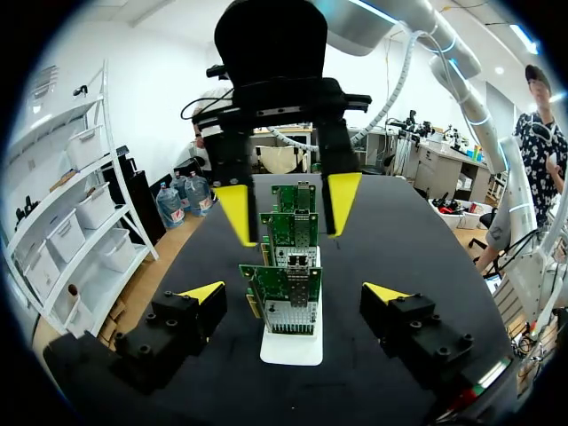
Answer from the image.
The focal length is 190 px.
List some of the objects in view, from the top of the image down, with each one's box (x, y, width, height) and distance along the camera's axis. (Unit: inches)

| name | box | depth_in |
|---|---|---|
| gray desk | [414, 141, 77, 61] | 55.8 |
| large water bottle | [170, 170, 20, 41] | 71.6 |
| large water bottle | [185, 171, 28, 46] | 69.8 |
| green circuit board | [272, 182, 44, 31] | 10.5 |
| large water bottle | [156, 183, 29, 45] | 62.8 |
| green circuit board | [260, 213, 59, 34] | 8.3 |
| white plastic stand | [260, 247, 63, 120] | 7.9 |
| green circuit board | [240, 264, 82, 71] | 6.0 |

